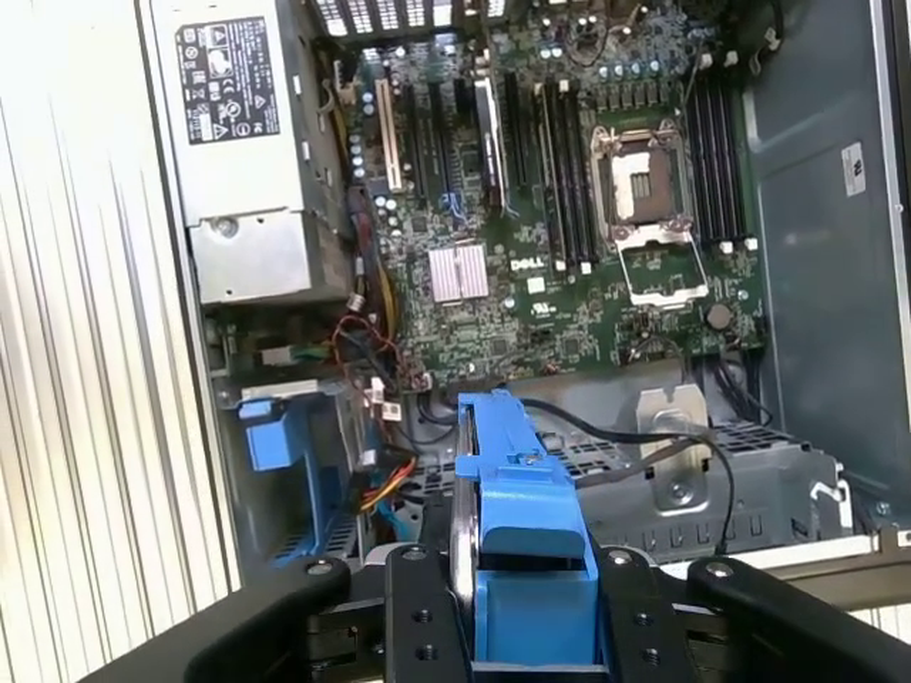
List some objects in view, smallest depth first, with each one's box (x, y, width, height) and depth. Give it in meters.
blue plastic drive bracket: [456, 390, 142, 276]; 0.101 m
silver power supply: [155, 0, 195, 305]; 0.310 m
black cable: [379, 443, 41, 27]; 0.325 m
blue plastic drive bracket: [238, 396, 108, 170]; 0.326 m
black cable: [850, 491, 27, 44]; 0.343 m
black cable: [522, 398, 214, 157]; 0.370 m
black cable: [575, 438, 124, 51]; 0.372 m
green motherboard: [344, 4, 420, 386]; 0.452 m
black cable: [629, 334, 61, 49]; 0.469 m
black cable: [416, 393, 42, 34]; 0.473 m
black cable: [742, 350, 20, 53]; 0.484 m
black cable: [713, 359, 61, 68]; 0.486 m

